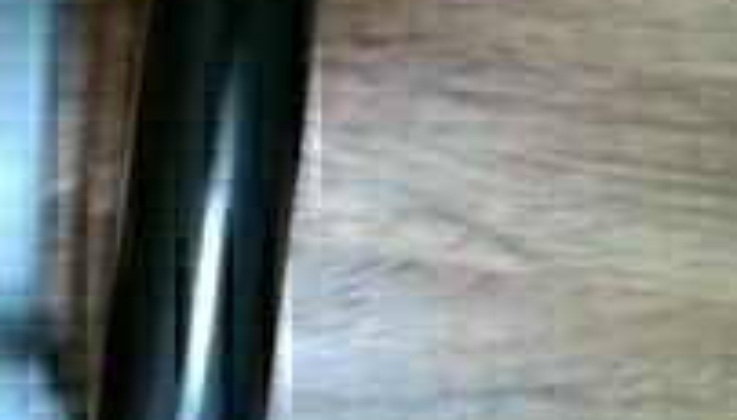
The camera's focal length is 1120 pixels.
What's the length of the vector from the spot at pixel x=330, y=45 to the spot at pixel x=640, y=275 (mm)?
72 millimetres

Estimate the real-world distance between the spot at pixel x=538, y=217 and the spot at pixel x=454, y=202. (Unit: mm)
16 millimetres

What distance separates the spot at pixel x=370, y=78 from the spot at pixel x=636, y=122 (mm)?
50 millimetres

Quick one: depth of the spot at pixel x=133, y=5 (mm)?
200 millimetres

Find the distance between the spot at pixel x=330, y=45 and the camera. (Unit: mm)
204 millimetres

